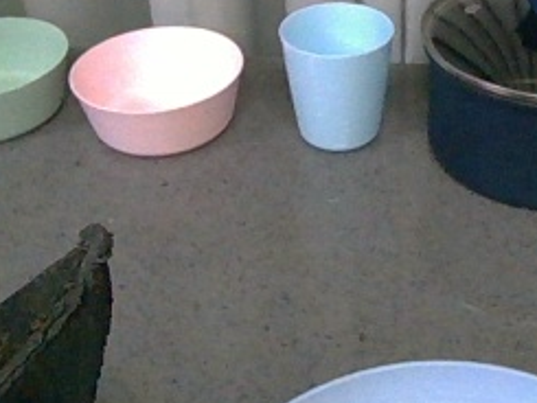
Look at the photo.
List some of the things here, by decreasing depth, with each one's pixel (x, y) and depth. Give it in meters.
- pink bowl: [154, 90], 0.636 m
- light blue cup: [336, 53], 0.613 m

